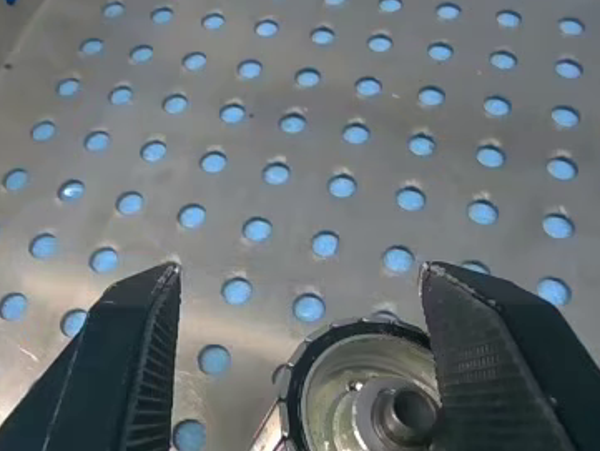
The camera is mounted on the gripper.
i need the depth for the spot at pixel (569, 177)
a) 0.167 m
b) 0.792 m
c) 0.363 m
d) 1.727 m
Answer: a
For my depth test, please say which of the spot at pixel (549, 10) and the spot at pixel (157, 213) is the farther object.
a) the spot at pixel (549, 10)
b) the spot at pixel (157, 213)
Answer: a
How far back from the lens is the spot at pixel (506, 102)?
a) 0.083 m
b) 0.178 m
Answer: b
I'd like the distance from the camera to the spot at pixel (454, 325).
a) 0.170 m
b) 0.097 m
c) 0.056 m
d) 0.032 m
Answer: b
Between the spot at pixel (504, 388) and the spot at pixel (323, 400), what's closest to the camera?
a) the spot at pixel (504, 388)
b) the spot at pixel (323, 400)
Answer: a
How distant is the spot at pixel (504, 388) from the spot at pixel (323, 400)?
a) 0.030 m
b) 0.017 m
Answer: a
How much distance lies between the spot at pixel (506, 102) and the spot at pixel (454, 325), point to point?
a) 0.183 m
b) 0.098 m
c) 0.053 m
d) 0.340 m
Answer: b
